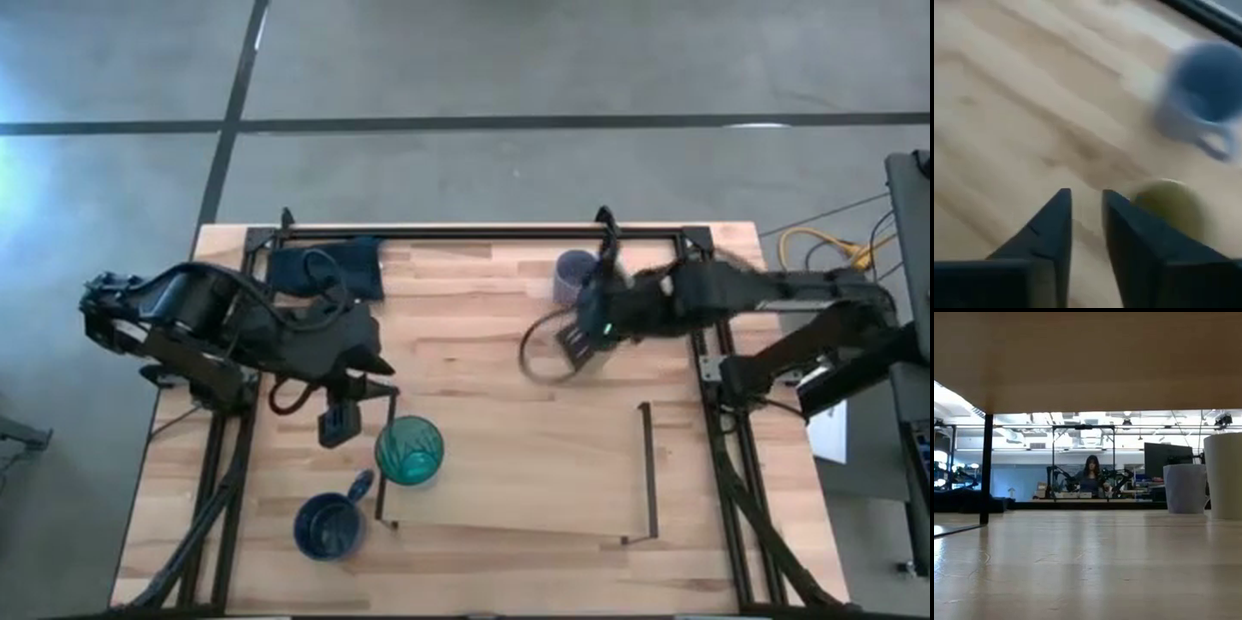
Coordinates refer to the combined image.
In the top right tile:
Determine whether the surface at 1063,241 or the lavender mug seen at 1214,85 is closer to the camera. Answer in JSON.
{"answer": "surface at 1063,241"}
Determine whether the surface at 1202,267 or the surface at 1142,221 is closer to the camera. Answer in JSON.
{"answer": "surface at 1202,267"}
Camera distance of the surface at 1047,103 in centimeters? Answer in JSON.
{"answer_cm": 37.2}
